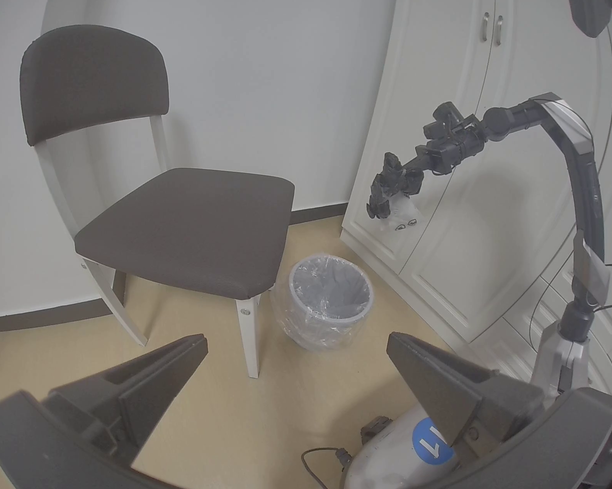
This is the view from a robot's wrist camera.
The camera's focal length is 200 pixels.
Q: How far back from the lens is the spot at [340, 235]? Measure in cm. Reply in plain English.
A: About 111 centimeters from the camera.
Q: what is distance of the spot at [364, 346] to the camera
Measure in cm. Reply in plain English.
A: I'd say 64 centimeters.
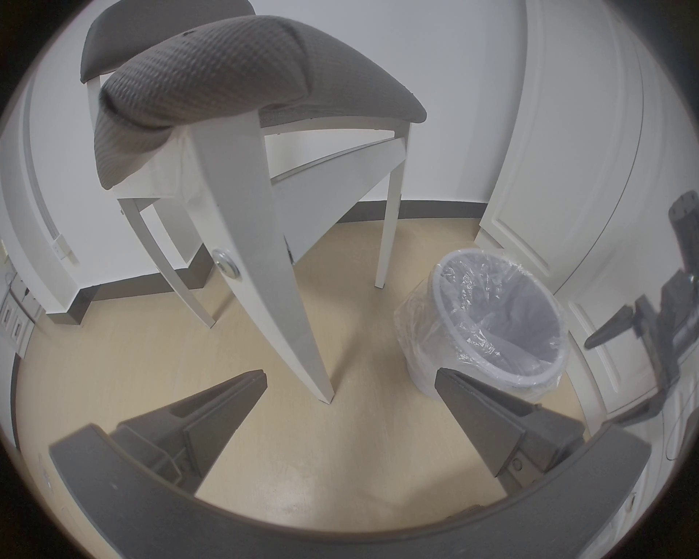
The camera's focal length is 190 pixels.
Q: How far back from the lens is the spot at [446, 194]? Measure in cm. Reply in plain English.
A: About 78 centimeters from the camera.
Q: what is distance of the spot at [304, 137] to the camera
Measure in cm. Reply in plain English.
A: I'd say 52 centimeters.
